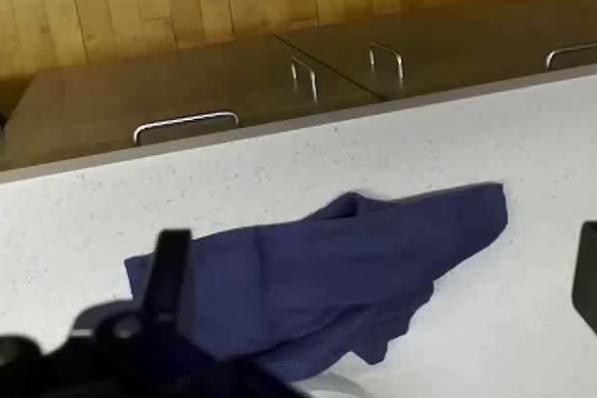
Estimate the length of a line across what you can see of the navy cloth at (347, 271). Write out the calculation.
Physical size ≈ 15.4 cm
Opposite edges: (332, 200), (367, 362)
Apparent size = √((367 - 332)² + (362 - 200)²) = 166 px
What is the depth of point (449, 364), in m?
0.69
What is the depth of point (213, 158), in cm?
58.6
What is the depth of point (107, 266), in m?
0.60
